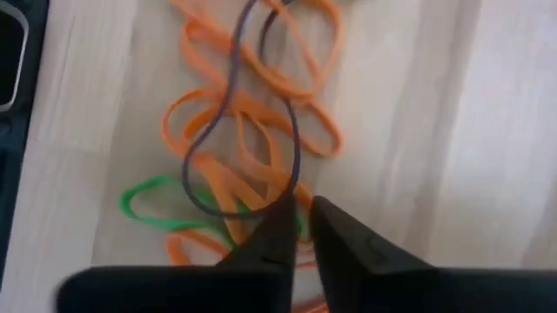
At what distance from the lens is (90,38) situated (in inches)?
5.06

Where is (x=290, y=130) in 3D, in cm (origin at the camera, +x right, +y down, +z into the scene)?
(0.5, -1.1, 11.4)

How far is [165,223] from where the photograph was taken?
122mm

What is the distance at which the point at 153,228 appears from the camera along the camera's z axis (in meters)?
0.124

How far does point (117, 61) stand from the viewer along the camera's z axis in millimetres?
127

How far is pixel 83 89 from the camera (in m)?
0.129

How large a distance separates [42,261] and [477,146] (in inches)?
7.67

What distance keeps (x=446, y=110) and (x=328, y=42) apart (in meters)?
0.053

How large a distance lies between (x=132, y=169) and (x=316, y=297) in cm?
9.6

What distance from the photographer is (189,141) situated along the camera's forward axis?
0.393 feet

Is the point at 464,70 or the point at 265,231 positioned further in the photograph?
the point at 464,70

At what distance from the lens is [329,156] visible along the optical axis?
112 mm

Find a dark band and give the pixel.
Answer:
[296, 160]

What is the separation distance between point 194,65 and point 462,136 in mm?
112

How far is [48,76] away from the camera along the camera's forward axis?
131 mm

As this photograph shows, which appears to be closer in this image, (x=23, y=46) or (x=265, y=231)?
(x=265, y=231)

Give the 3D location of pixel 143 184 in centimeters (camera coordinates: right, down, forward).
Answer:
(-6.0, 1.2, 12.4)
